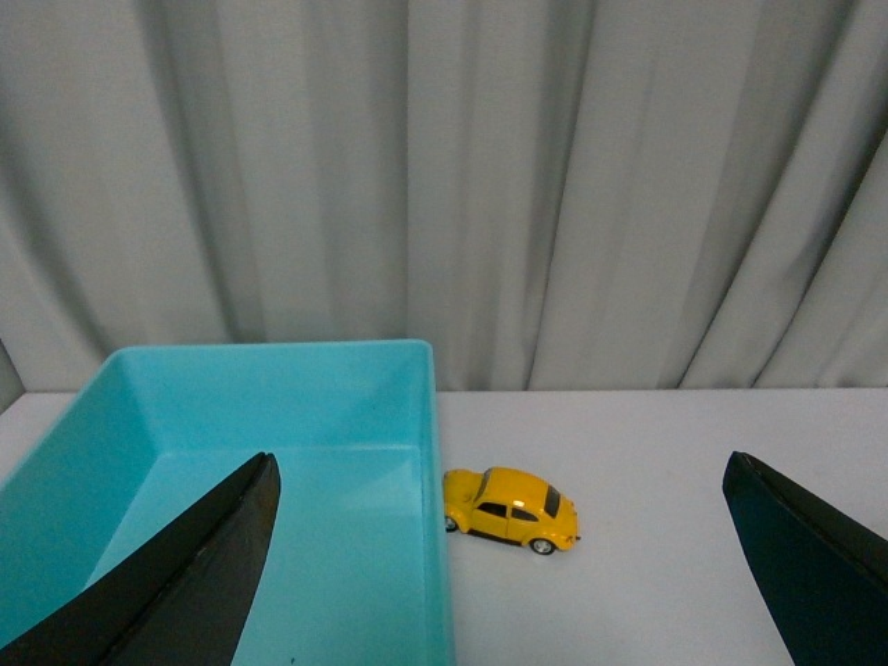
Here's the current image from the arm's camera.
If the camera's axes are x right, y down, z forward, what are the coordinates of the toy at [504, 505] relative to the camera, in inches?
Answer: [1.6, 4.4, 14.9]
